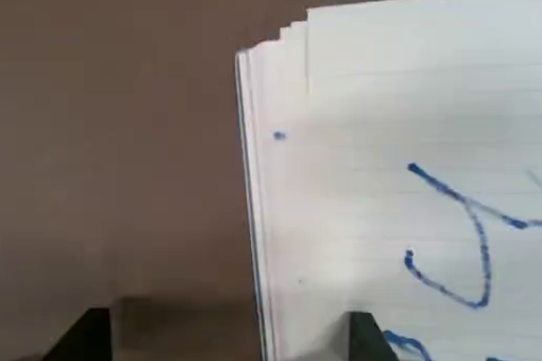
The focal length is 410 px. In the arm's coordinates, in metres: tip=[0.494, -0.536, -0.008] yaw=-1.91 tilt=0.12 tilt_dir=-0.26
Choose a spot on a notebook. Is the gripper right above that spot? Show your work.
Notebook: at (414, 126)
Where the gripper would land: (232, 316)
Offset right in the picture ≈ 0.062 m
Offset up in the picture ≈ 0.070 m
Picture right, in the arm's axes = (cos(yaw), sin(yaw)) = (cos(-1.91), sin(-1.91)) = (-0.333, -0.943)
Picture up, in the arm's axes = (-sin(yaw), cos(yaw)) = (0.943, -0.333)
Move = offset right × picture right + offset up × picture up = 0.062 × (-0.333, -0.943) + 0.070 × (0.943, -0.333) = (0.045, -0.082) m
New position = tip + move = (0.494, -0.536) + (0.045, -0.082) = (0.539, -0.618) m
Length of the move = √(0.045² + (-0.082)²) = 0.094 m
Lined up (within 0.02 m)? 0.094 ≥ 0.02, so no
